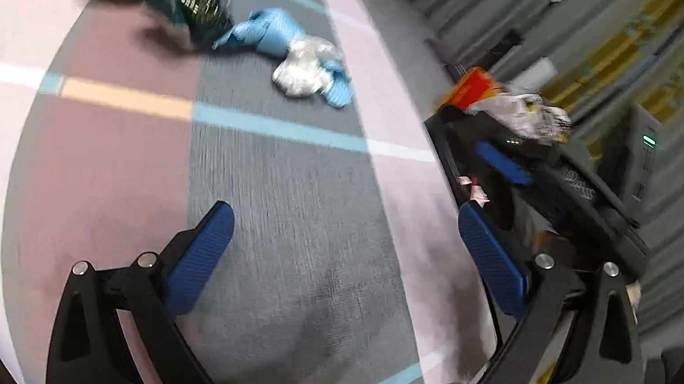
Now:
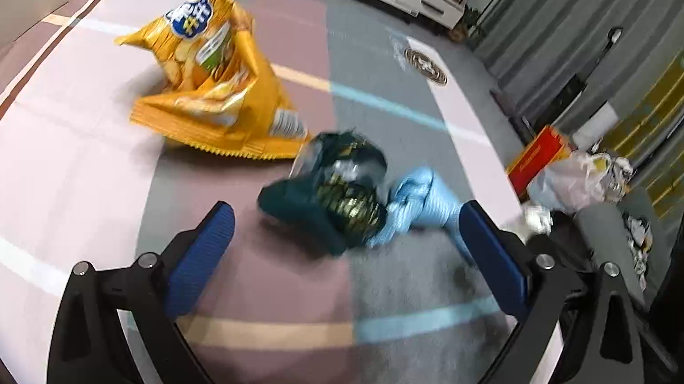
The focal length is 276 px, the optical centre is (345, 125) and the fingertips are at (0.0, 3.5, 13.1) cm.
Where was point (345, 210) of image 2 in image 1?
[191, 4]
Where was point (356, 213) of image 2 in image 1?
[199, 8]
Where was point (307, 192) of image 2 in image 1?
out of view
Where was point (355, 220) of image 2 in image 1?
[198, 12]
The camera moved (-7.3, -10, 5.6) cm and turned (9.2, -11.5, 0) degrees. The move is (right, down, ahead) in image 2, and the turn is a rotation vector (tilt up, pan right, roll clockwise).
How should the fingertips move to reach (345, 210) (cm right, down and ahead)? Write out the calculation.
Match in image 1: (191, 4)
Lens distortion: too large to triangulate
Depth by eye ~ 13.2 cm
Right of the camera = (x - centre x) * depth / focal length = (345 - 345) * 13.2 / 276 = 0.0 cm
Down from the camera = (y - centre y) * depth / focal length = (210 - 125) * 13.2 / 276 = 4.1 cm
Offset = (right, down, depth) - fingertips = (0.0, 4.1, 13.2) - (0.0, 3.5, 13.1) = (0.0, 0.6, 0.1) cm
If I closed now, would that point be between the fingertips? yes
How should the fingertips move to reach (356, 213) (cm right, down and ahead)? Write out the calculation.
Match in image 1: (199, 8)
Lens distortion: too large to triangulate
Depth by eye ~ 13.6 cm
Right of the camera ~ 0.6 cm
Down from the camera ~ 4.5 cm
Offset = (right, down, depth) - fingertips = (0.6, 4.5, 13.6) - (0.0, 3.5, 13.1) = (0.6, 1.0, 0.5) cm
If I closed now, would that point be between the fingertips? maybe
